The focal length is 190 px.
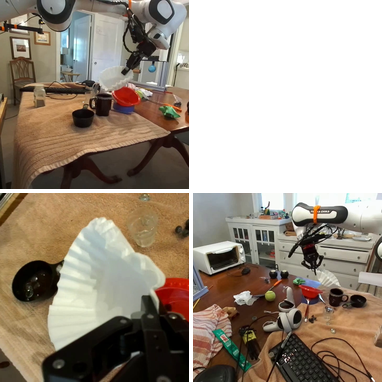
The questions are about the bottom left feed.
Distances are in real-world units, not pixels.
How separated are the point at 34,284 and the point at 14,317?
8.4cm

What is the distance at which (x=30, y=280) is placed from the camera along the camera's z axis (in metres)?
0.43

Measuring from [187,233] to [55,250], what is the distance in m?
0.27

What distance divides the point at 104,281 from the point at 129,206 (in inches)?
10.08

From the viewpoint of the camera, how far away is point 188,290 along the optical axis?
0.745 ft

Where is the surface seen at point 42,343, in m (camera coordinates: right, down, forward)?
(-0.102, 0.111, 0.395)

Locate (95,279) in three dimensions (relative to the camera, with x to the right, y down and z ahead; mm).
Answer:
(1, -9, 207)

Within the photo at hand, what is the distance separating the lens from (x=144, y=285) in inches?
6.47

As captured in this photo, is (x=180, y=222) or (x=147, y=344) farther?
(x=180, y=222)

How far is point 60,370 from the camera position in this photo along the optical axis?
0.274ft

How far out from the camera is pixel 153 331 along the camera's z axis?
101 mm

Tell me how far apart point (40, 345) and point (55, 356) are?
32.7 cm

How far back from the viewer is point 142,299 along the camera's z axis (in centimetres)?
15.5

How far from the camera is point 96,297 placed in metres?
0.21

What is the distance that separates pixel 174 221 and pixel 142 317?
0.974 feet

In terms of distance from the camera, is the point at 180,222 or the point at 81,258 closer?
the point at 81,258

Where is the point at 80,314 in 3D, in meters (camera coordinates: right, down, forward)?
(-0.014, 0.028, 0.206)

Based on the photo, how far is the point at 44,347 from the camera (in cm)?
39.2

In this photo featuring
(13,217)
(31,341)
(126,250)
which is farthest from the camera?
(13,217)

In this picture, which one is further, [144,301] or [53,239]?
[53,239]

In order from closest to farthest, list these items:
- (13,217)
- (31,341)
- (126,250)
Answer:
1. (126,250)
2. (31,341)
3. (13,217)

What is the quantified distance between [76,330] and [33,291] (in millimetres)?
250

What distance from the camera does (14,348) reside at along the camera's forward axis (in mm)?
417
